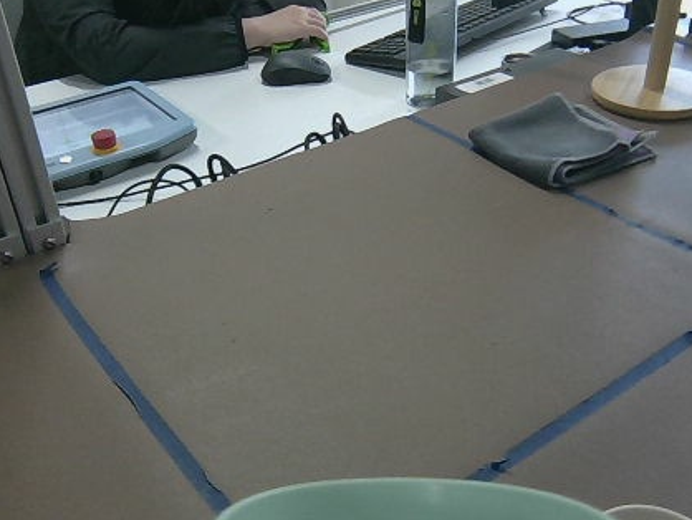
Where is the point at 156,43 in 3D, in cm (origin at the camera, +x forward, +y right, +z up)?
(120.8, -29.3, 33.4)

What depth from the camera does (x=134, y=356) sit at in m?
0.501

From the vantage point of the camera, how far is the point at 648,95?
2.648 ft

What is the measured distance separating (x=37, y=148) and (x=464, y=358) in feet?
1.148

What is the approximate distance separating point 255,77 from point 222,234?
25.82 inches

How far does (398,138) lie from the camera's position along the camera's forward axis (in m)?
0.773

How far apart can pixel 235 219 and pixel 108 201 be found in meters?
0.306

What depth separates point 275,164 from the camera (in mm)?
734

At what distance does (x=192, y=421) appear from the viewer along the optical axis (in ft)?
1.467

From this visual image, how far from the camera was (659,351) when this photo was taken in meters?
0.481

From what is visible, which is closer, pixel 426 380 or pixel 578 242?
pixel 426 380

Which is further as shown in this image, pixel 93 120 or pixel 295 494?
pixel 93 120

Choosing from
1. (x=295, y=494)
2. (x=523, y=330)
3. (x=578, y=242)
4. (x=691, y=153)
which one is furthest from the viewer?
(x=691, y=153)

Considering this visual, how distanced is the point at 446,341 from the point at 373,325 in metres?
0.051

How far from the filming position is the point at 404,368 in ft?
1.569

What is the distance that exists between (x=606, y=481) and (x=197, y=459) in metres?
0.219

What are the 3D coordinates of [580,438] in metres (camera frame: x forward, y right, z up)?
(0.421, 0.129, -0.098)

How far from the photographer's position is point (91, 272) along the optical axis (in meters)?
0.591

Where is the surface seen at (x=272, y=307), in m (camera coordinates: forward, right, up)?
(0.540, -0.052, -0.033)

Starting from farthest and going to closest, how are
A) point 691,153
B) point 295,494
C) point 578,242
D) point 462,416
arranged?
point 691,153
point 578,242
point 462,416
point 295,494

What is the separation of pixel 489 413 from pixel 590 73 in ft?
1.916

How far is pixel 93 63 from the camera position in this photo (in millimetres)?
1219

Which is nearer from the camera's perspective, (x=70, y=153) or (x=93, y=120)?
(x=70, y=153)
